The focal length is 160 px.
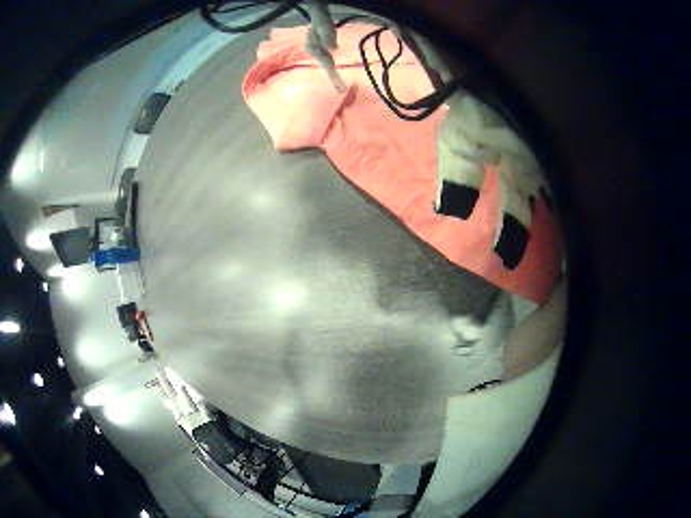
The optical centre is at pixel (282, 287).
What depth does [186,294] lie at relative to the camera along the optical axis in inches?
12.76

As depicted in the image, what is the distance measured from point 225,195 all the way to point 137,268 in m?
0.694

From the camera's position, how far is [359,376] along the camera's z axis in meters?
0.149

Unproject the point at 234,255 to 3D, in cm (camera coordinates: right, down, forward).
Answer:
(-6.5, -4.3, 21.5)

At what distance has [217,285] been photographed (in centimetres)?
25.1

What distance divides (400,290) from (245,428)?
62.20 inches

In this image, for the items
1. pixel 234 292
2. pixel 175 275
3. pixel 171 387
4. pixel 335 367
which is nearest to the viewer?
pixel 335 367

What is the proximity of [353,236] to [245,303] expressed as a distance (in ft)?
0.523

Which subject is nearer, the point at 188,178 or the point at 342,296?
the point at 342,296

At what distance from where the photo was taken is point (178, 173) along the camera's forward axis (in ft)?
0.915

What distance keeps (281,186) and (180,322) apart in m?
0.410

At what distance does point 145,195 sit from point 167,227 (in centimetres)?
33.9

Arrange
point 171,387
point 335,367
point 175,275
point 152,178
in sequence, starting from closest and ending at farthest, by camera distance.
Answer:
point 335,367 → point 175,275 → point 152,178 → point 171,387

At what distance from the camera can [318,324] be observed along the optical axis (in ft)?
0.542

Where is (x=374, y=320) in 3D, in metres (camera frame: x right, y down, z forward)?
(0.085, 0.030, 0.133)

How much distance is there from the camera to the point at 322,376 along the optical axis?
17.4cm

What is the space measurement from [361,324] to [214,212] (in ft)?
0.808

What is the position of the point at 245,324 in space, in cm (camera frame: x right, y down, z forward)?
(-5.3, 5.5, 23.1)

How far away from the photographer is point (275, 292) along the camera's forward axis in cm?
18.8

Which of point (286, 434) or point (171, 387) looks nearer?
point (286, 434)

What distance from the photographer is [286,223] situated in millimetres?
163

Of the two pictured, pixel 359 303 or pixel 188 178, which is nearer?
pixel 359 303

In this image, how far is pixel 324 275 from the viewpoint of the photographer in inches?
5.95
